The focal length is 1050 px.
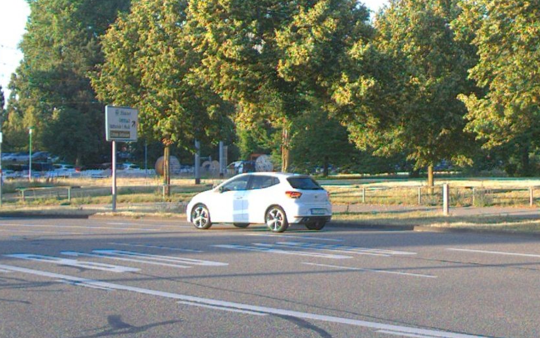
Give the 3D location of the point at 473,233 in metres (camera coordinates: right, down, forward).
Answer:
(5.02, 1.52, 25.66)

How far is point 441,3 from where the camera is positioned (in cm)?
3945

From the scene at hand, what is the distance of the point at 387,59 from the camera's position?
33108 millimetres

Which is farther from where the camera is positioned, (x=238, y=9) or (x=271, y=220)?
(x=238, y=9)

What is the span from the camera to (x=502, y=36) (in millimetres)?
26237

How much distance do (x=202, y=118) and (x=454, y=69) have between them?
12.3 meters

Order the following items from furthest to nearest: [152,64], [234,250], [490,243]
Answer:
1. [152,64]
2. [490,243]
3. [234,250]

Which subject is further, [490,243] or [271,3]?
[271,3]

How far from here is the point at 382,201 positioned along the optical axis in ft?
128

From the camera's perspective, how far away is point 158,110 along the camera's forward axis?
147 ft

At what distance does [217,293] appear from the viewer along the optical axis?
1293 cm

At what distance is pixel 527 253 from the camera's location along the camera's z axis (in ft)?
63.3

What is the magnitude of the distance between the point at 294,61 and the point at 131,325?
21.6 m

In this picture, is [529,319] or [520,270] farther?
[520,270]

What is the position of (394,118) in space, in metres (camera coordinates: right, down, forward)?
(4.05, -1.55, 34.10)

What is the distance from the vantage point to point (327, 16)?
32148 mm

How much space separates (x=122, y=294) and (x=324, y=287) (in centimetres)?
260

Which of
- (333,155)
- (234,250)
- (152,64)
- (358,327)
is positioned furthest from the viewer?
(333,155)

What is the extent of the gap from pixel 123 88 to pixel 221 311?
3488cm

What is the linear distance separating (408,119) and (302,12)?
781cm

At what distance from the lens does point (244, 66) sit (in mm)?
32448

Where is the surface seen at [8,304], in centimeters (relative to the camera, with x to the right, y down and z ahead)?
(-288, 142, 1200)

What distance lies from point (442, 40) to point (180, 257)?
21.9 m
